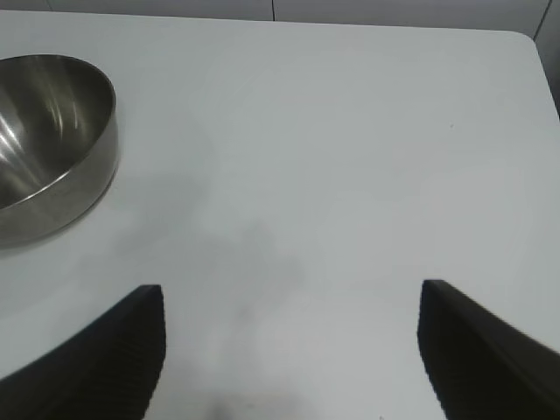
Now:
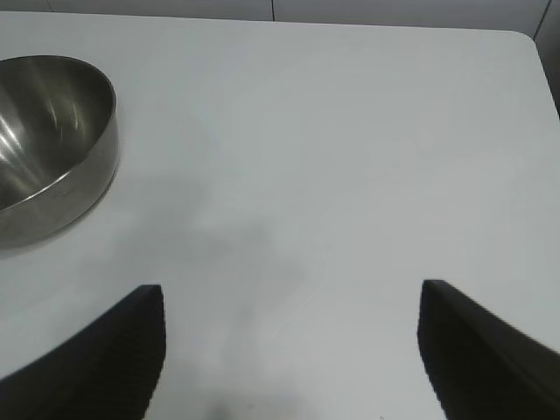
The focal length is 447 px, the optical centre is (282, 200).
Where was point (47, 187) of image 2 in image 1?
[47, 187]
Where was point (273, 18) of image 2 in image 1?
[273, 18]
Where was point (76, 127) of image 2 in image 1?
[76, 126]
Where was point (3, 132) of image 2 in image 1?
[2, 132]
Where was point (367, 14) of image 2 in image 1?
[367, 14]
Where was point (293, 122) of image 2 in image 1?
[293, 121]
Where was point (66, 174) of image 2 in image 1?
[65, 174]
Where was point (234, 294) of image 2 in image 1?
[233, 294]
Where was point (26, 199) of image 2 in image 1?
[25, 198]
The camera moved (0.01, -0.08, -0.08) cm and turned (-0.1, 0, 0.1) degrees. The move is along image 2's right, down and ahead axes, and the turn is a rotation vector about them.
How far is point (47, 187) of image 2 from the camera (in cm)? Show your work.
Same point in image 1: (47, 187)
Lens distortion: small
Corrected for the turn = (47, 187) rotated by (0.1, 0, -0.1) degrees = (47, 187)
Disparity in x = 47 - 47 = 0 px, too small to triangulate
Depth ≈ 32.3 cm
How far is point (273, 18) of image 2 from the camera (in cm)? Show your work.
Same point in image 1: (273, 18)
Lens distortion: small
Corrected for the turn = (273, 18) rotated by (0.1, 0, -0.1) degrees = (273, 17)
Disparity in y = 17 - 18 = -1 px, too small to triangulate
Depth ≈ 66.6 cm
